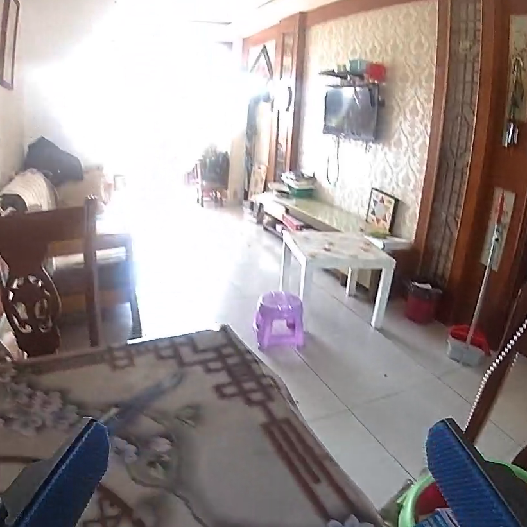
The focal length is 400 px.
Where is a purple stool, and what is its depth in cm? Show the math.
Location: (273, 305)
Edge pixels: (277, 291), (279, 344)
Span in the image = √((279 - 277)² + (344 - 291)²) = 53 px
True span ≈ 28.4 cm
Distance from the camera = focal length × true span / span in the image = 400 × 28.4 / 53 = 214.3 cm
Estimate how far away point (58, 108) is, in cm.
278.2
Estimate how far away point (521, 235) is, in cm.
186.9
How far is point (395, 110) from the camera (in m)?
2.565
